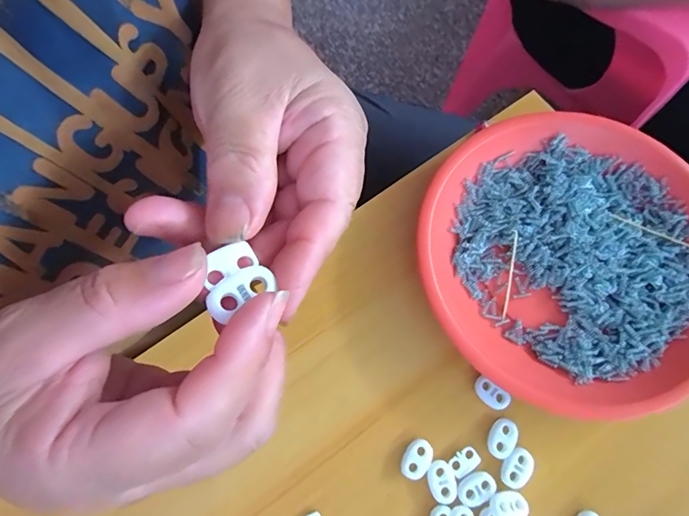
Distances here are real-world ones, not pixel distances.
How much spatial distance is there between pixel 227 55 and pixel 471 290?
0.655 ft

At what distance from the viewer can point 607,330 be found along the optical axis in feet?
0.85

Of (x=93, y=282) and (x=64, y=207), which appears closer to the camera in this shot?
(x=93, y=282)

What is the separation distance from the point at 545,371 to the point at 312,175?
197mm

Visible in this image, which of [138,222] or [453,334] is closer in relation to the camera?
[138,222]

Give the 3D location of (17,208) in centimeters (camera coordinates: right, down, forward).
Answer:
(-13.9, -2.1, 18.2)

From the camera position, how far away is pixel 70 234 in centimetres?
20.2

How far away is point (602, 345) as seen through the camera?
255 mm

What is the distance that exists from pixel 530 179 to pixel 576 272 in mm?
70

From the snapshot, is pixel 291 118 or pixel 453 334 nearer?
pixel 291 118

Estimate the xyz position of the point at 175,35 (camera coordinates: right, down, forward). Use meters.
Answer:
(-0.080, -0.106, 0.201)

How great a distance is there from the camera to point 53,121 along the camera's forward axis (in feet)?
0.60

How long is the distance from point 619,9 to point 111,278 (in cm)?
48.1

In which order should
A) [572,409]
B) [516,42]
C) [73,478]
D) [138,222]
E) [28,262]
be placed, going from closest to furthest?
[73,478], [138,222], [28,262], [572,409], [516,42]

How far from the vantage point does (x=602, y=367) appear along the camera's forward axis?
250 millimetres

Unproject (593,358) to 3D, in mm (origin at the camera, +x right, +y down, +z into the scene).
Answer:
(151, 61, 253)

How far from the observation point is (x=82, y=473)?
0.11 meters

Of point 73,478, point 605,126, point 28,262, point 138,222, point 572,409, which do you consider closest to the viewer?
point 73,478

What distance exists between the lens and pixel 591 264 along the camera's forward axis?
0.27 meters

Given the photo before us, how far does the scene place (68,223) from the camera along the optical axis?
0.657 feet

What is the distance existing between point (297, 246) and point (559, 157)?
235 mm

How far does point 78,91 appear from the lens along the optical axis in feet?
0.59
